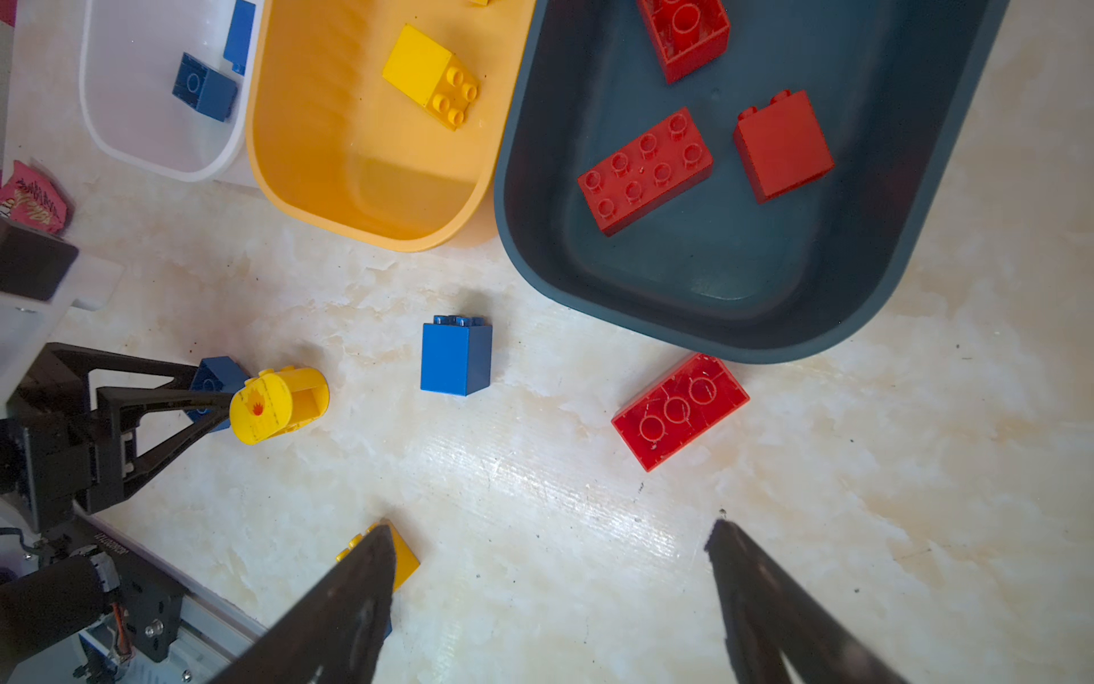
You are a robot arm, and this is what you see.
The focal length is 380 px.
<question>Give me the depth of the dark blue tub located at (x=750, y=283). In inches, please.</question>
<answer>~8.0 inches</answer>
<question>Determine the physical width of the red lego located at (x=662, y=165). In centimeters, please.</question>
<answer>~3.5 centimeters</answer>
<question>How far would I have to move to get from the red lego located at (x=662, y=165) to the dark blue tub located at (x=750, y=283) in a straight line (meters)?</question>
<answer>~0.075 meters</answer>
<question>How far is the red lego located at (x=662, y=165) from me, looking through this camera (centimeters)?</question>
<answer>~19.3 centimeters</answer>
